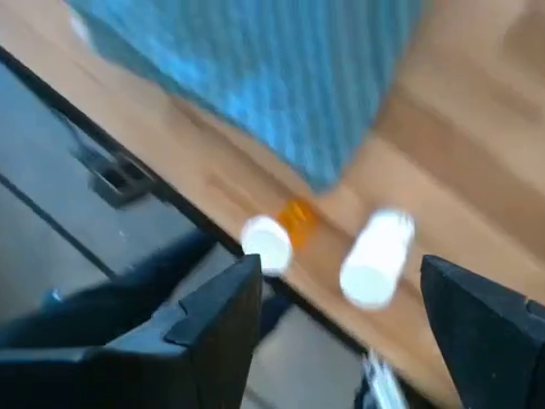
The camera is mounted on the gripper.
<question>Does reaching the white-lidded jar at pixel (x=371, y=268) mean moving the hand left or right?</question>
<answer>right</answer>
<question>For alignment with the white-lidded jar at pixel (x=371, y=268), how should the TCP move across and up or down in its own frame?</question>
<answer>right 1.2 in, then down 3.0 in</answer>
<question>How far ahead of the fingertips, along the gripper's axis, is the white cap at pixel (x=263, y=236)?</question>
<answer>7.1 in</answer>
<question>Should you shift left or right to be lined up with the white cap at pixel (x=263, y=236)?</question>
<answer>left</answer>
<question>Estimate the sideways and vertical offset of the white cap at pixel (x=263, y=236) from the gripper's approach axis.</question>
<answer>left 2.0 in, then down 3.0 in</answer>
